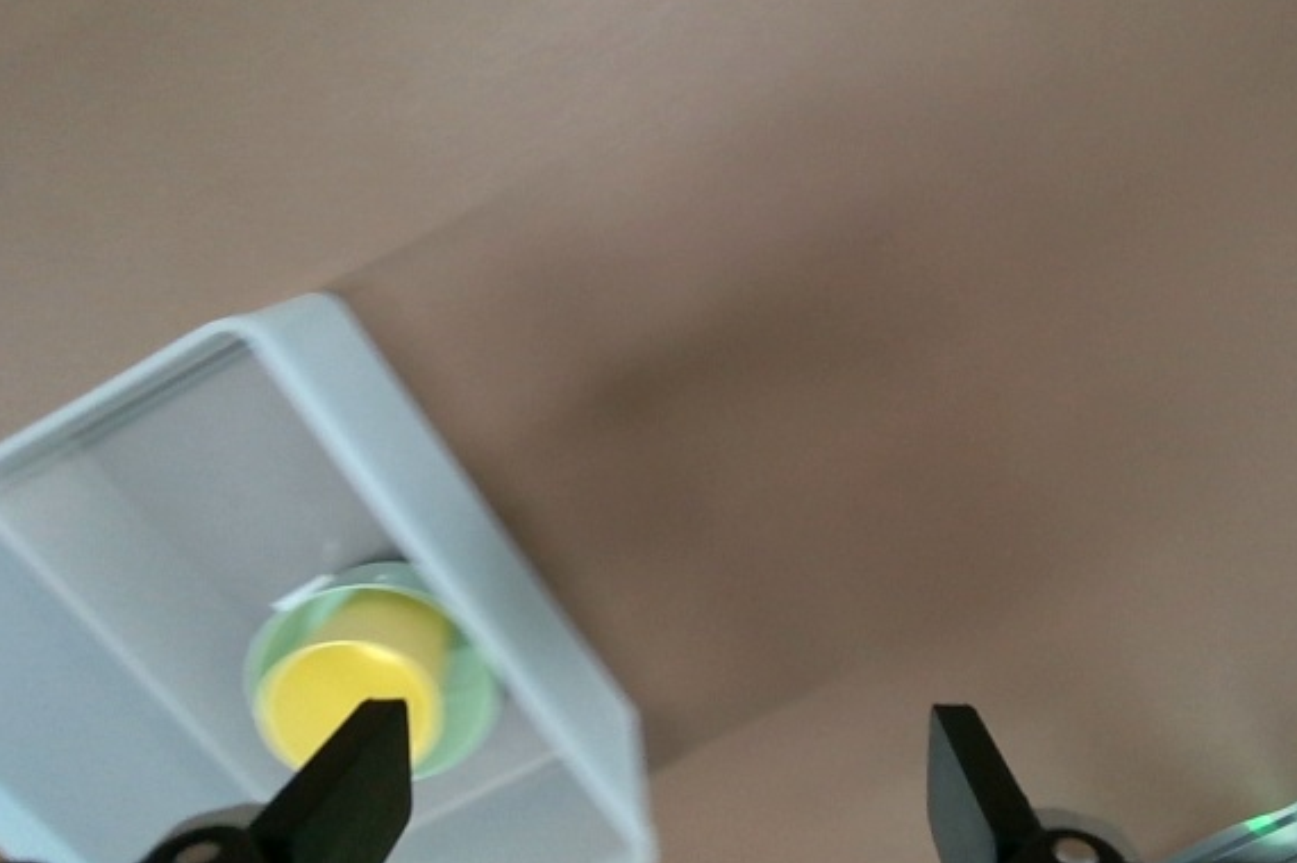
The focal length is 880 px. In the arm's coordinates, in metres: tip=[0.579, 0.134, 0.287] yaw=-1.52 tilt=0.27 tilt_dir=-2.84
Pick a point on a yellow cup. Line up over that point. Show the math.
Yellow cup: pixel (382, 648)
Spot straight below the gripper: (666, 307)
Error right in the image ≈ -0.135 m
Error up in the image ≈ -0.131 m
Image right, in the arm's axes = (cos(yaw), sin(yaw)) = (cos(-1.52), sin(-1.52)) = (0.051, -0.999)
Image up, in the arm's axes = (-sin(yaw), cos(yaw)) = (0.999, 0.051)
Move = error right × image right + error up × image up = -0.135 × (0.051, -0.999) + (-0.131) × (0.999, 0.051) = (-0.138, 0.128) m
Target = tip + move = (0.579, 0.134) + (-0.138, 0.128) = (0.441, 0.262) m
Length of the move = √((-0.138)² + 0.128²) = 0.188 m
Already lined up (within 0.02 m)? 0.188 ≥ 0.02, so no
